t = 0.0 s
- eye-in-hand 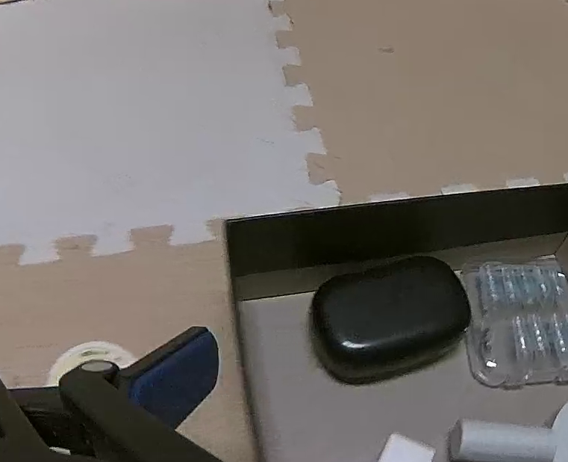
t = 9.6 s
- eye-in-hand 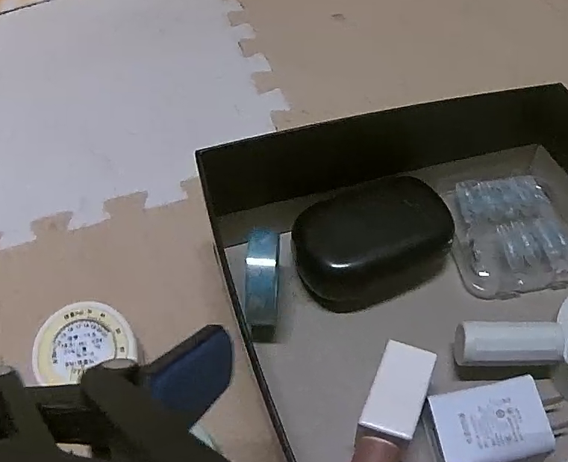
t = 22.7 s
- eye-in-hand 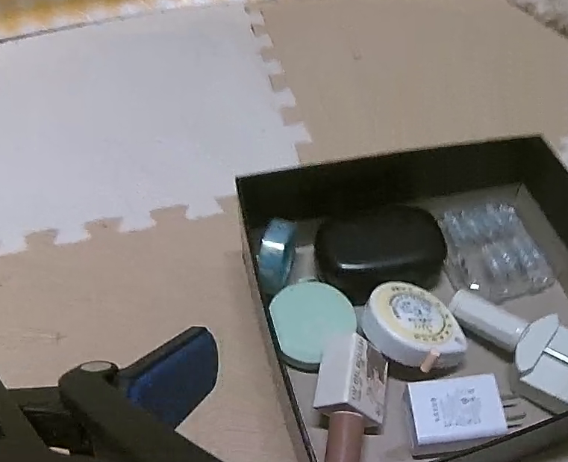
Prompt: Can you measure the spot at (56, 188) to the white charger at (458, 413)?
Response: 31.1 cm

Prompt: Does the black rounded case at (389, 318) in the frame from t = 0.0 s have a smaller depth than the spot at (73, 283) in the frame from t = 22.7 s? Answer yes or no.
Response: yes

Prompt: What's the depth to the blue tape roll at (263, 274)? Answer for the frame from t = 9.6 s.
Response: 23.4 cm

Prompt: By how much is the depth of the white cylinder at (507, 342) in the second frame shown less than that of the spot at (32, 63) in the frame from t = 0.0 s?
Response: 19.4 cm

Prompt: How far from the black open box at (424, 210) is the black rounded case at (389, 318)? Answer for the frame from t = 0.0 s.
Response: 5.3 cm

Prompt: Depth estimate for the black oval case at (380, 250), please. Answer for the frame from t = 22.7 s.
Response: 31.2 cm

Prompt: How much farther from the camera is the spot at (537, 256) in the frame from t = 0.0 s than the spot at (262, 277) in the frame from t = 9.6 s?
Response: 5.8 cm

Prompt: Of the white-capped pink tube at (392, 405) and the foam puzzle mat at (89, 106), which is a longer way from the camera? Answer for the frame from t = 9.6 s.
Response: the foam puzzle mat

